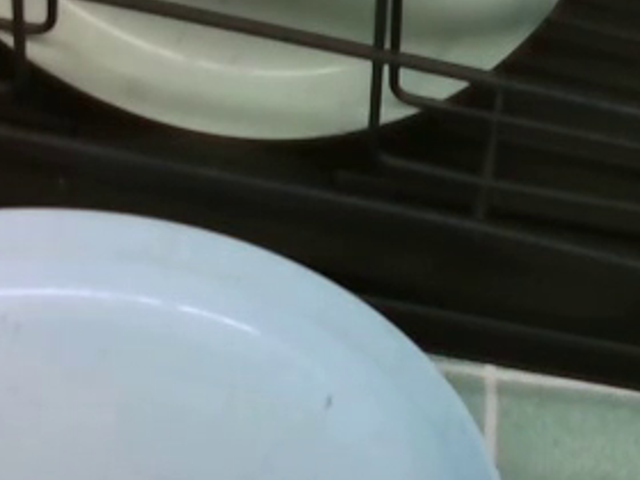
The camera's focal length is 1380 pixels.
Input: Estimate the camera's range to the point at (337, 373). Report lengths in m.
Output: 0.330 m
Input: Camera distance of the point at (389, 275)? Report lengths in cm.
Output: 35.3 cm
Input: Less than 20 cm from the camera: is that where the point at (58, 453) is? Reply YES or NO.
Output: NO
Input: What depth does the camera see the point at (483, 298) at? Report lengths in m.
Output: 0.350 m
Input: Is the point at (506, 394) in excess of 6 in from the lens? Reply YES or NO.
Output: YES
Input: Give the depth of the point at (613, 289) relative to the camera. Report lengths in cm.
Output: 35.7 cm
